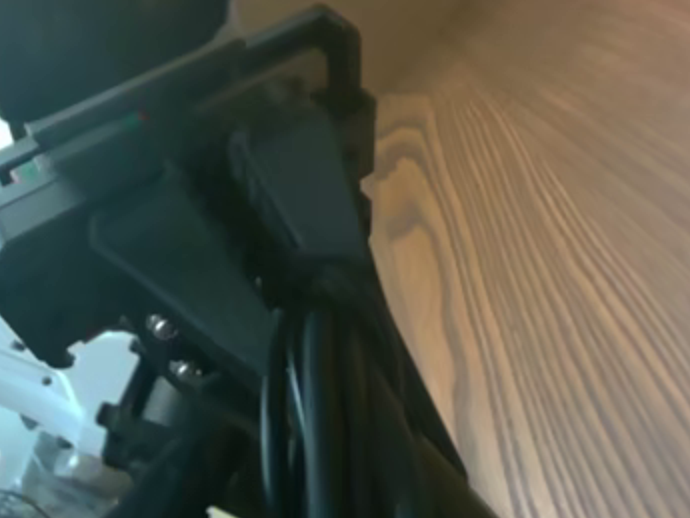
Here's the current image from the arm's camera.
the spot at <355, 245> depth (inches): 4.8
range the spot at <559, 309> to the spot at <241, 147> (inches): 12.2
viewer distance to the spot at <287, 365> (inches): 3.9
